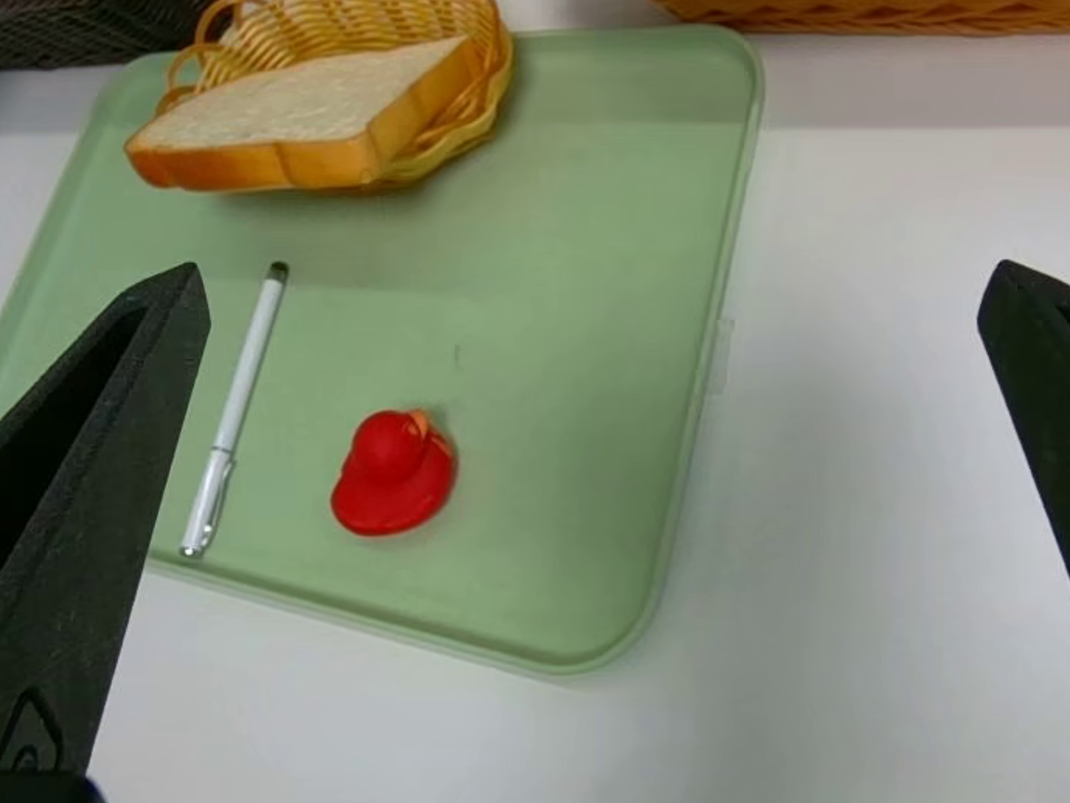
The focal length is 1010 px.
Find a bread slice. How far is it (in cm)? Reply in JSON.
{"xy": [305, 125], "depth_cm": 38.8}
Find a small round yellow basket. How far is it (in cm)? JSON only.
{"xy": [361, 3], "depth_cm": 46.7}
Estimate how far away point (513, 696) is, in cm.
35.2
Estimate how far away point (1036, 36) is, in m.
0.373
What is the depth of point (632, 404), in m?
0.377
